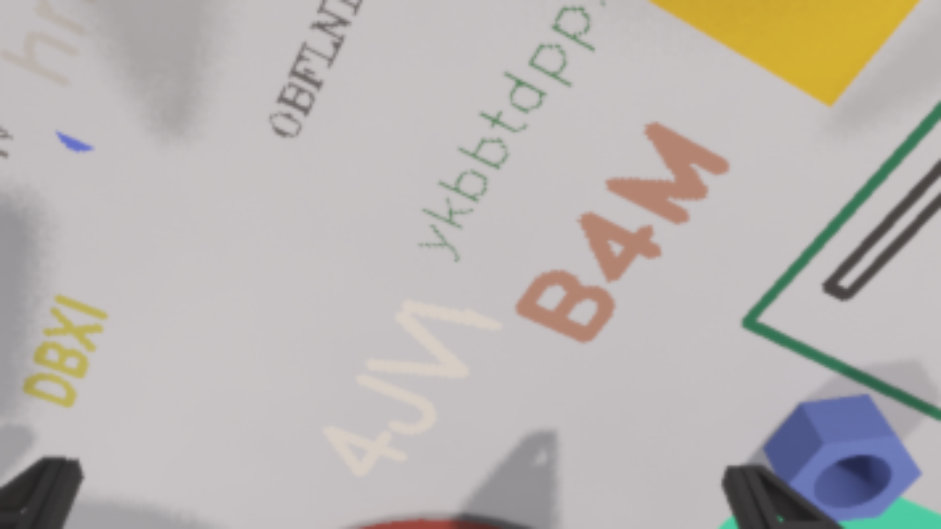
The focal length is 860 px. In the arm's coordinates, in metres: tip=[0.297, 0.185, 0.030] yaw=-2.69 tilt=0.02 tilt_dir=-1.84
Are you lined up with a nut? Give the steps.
Nut: pixel (836, 437)
Where the gripper would land: (401, 303)
Error right in the picture ≈ 0.092 m
Error up in the picture ≈ -0.026 m
Picture right, in the arm's axes = (cos(yaw), sin(yaw)) = (cos(-2.69), sin(-2.69)) = (-0.900, -0.436)
Picture up, in the arm's axes = (-sin(yaw), cos(yaw)) = (0.436, -0.900)
Move = error right * picture right + error up * picture up = 0.092 * (-0.900, -0.436) + (-0.026) * (0.436, -0.900) = (-0.094, -0.017) m
Target = tip + move = (0.297, 0.185) + (-0.094, -0.017) = (0.203, 0.168) m
Distance to move = sqrt((-0.094)^2 + (-0.017)^2) = 0.096 m
Lined up (within 0.02 m)? 0.096 >= 0.02, so no
